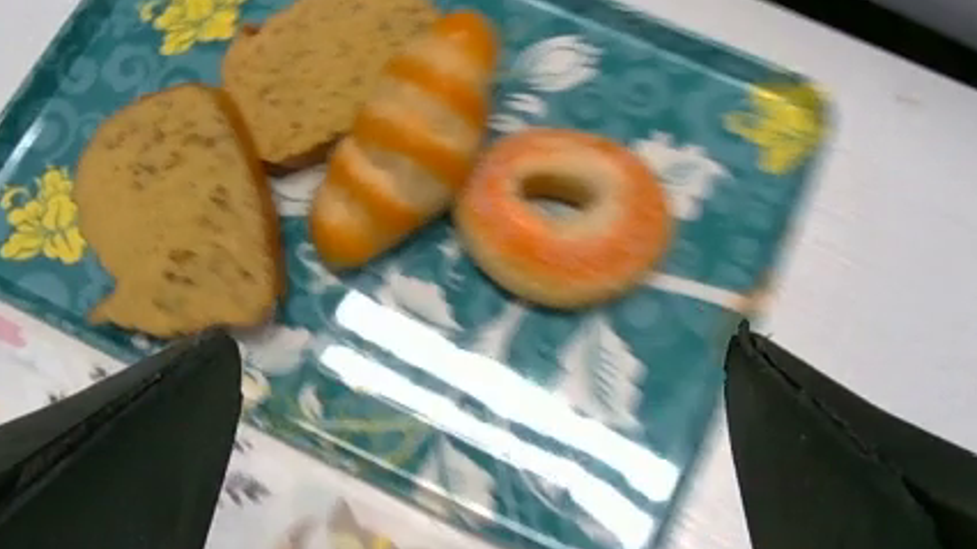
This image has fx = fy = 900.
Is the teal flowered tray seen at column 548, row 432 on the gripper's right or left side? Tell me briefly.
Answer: From what I can see, right.
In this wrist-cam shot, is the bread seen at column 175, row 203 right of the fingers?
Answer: no
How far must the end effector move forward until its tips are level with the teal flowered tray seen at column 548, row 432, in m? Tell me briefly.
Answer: Roughly 0.112 meters.
